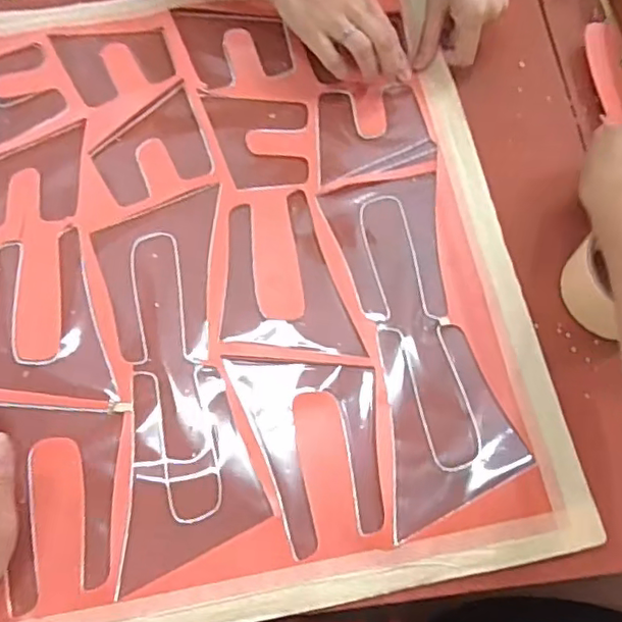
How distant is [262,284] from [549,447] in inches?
10.02

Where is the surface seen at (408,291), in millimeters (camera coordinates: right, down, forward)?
(80, -16, 502)

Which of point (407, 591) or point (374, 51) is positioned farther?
point (374, 51)

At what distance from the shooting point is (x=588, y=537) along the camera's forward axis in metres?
0.41

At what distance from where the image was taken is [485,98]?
572mm

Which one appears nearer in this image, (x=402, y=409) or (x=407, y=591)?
(x=407, y=591)

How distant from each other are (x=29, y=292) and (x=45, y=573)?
0.718 ft

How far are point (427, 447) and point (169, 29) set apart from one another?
458 millimetres

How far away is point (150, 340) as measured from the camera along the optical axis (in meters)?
0.49

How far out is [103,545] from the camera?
0.43 m

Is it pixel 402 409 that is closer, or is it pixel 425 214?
pixel 402 409

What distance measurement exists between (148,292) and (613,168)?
37.0cm

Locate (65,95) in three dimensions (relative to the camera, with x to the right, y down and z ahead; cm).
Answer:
(-22.6, -19.8, 58.2)

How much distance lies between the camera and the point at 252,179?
1.772ft

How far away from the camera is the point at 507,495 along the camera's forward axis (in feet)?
1.41

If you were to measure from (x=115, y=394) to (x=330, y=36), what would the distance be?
34.9cm

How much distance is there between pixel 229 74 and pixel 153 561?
0.43 m

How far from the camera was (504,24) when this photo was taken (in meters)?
0.59

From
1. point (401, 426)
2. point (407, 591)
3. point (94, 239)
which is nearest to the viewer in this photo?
point (407, 591)

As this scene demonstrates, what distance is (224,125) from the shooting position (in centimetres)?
56.6

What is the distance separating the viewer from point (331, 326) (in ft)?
1.60

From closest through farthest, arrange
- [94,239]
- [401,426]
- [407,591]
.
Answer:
[407,591] → [401,426] → [94,239]

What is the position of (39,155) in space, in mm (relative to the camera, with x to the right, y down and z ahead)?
(-241, -137, 557)
